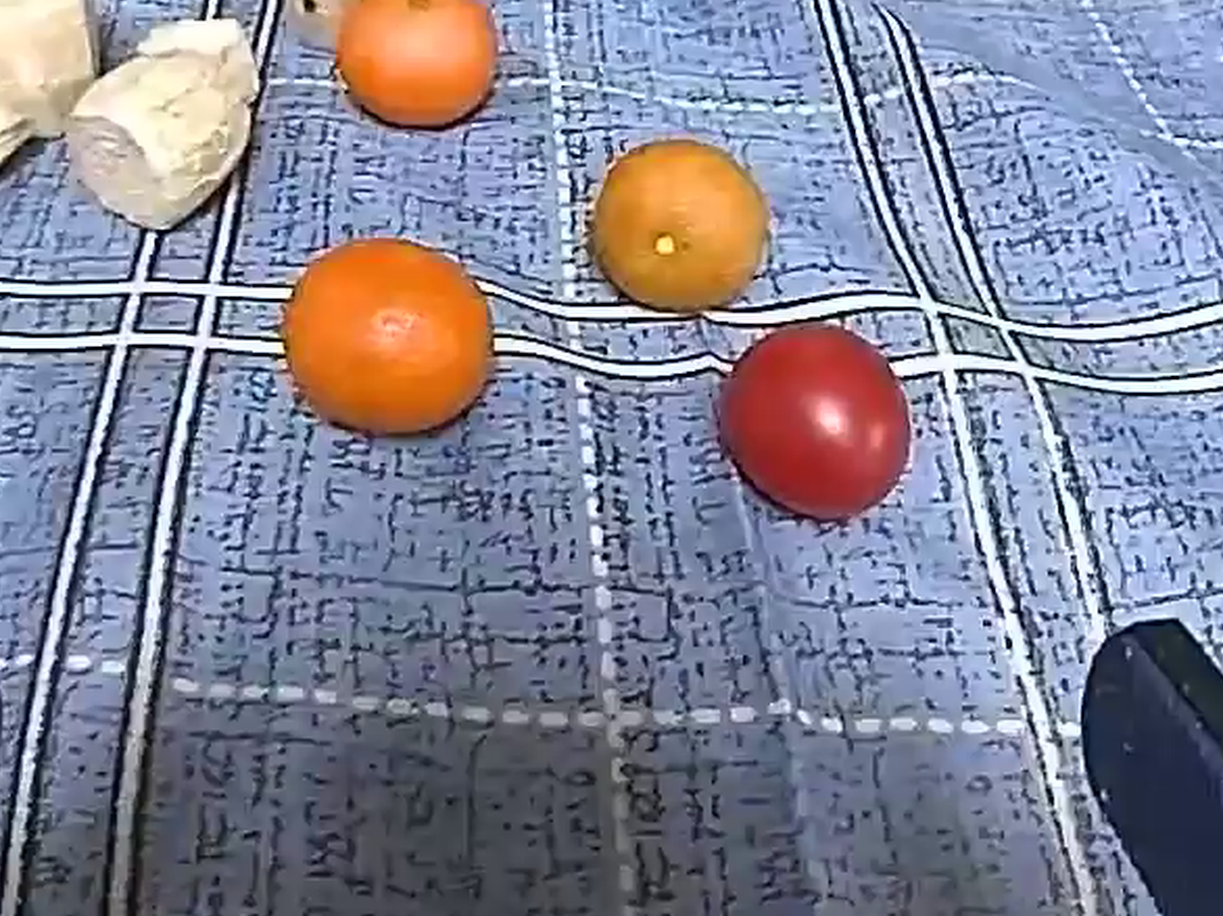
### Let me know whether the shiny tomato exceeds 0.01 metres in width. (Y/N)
Y

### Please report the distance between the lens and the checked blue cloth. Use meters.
0.163 metres

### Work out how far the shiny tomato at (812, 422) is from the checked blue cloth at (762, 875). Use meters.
0.071 metres

